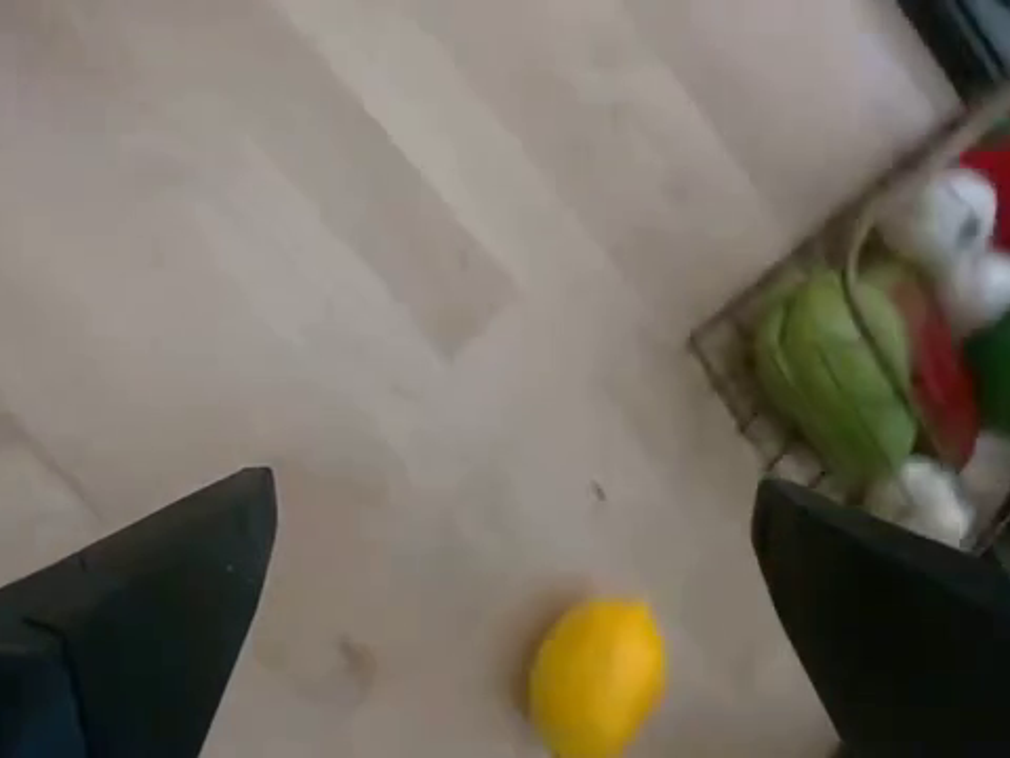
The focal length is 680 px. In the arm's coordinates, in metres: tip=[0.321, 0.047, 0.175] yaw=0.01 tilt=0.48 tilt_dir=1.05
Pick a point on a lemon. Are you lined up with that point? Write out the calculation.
Lemon: pixel (596, 672)
Spot straight below the gripper: (369, 448)
Offset right in the image ≈ 0.087 m
Offset up in the image ≈ -0.090 m
Image right, in the arm's axes = (cos(yaw), sin(yaw)) = (cos(0.01), sin(0.01)) = (1.000, 0.010)
Image up, in the arm's axes = (-sin(yaw), cos(yaw)) = (-0.010, 1.000)
Move = offset right × image right + offset up × image up = 0.087 × (1.000, 0.010) + (-0.090) × (-0.010, 1.000) = (0.088, -0.089) m
New position = tip + move = (0.321, 0.047) + (0.088, -0.089) = (0.409, -0.042) m
Length of the move = √(0.088² + (-0.089)²) = 0.125 m
Lined up (within 0.02 m)? 0.125 ≥ 0.02, so no
